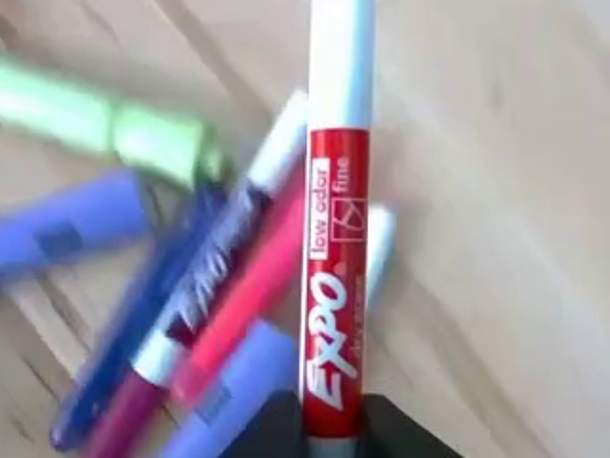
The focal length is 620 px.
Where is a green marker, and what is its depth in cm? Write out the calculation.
Position in the image: (164, 142)
Edge pixels: (7, 120), (24, 67)
Size in the image = sqrt((24 - 7)**2 + (120 - 67)**2) = 56 px
Actual size ~ 1.7 cm
Depth = focal length * actual size / size in the image = 620 * 1.7 / 56 = 18.8 cm
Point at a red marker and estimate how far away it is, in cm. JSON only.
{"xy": [342, 0], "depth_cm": 9.5}
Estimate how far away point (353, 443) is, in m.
0.098
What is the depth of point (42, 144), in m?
0.189
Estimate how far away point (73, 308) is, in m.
0.188
